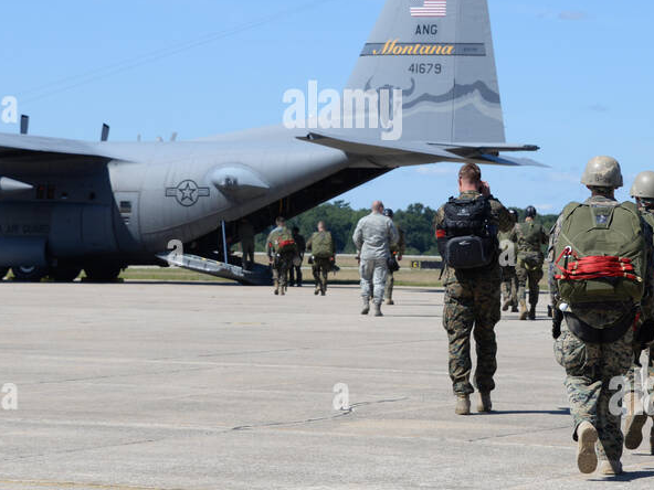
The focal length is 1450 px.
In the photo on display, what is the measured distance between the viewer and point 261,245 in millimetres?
71345

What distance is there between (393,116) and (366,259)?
11.7m

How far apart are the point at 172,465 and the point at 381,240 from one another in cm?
1770

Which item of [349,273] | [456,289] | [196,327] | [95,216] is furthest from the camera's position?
[349,273]

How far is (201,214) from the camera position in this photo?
126 ft

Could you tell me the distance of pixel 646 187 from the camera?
433 inches

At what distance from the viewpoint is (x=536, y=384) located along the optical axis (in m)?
15.1

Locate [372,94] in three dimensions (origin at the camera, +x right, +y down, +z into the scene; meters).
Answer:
(1.22, -4.00, 38.29)

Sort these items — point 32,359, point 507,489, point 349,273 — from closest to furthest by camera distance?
point 507,489 < point 32,359 < point 349,273

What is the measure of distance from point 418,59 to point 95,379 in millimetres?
24200

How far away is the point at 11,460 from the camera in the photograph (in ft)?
31.1

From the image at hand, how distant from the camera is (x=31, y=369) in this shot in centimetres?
1572

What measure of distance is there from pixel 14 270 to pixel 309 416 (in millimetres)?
30487

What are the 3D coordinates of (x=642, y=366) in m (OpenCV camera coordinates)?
(2.48, 0.96, 11.43)

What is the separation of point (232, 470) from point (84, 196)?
102ft

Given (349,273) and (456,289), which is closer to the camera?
(456,289)

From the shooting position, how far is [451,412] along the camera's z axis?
1260 cm

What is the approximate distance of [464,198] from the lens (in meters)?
12.6

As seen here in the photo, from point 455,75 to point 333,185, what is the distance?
476 centimetres

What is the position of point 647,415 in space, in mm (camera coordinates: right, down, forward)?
(2310, 1226, 10494)

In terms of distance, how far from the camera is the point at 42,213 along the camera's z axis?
40.2 meters

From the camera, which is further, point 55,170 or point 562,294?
point 55,170
